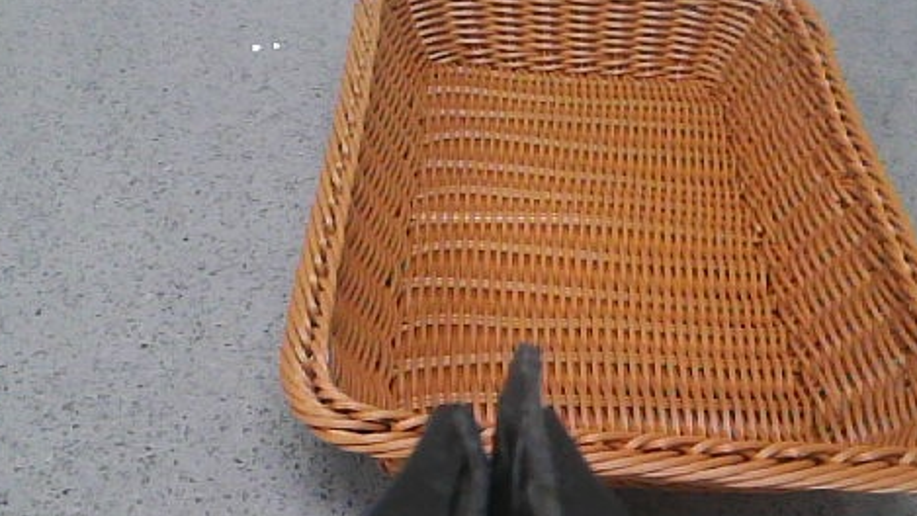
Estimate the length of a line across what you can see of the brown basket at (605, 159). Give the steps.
Actual span ≈ 23.9 cm
Edge pixels: (318, 199), (916, 239)
Span in the image = √((916 - 318)² + (239 - 199)²) = 599 px
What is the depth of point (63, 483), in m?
0.342
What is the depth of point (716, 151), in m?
0.511
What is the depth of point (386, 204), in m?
0.424
